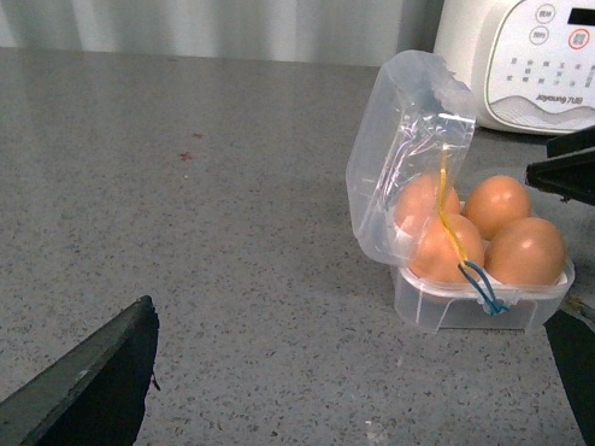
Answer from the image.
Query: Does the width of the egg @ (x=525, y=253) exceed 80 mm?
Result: no
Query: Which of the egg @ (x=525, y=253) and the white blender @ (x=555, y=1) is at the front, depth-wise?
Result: the egg
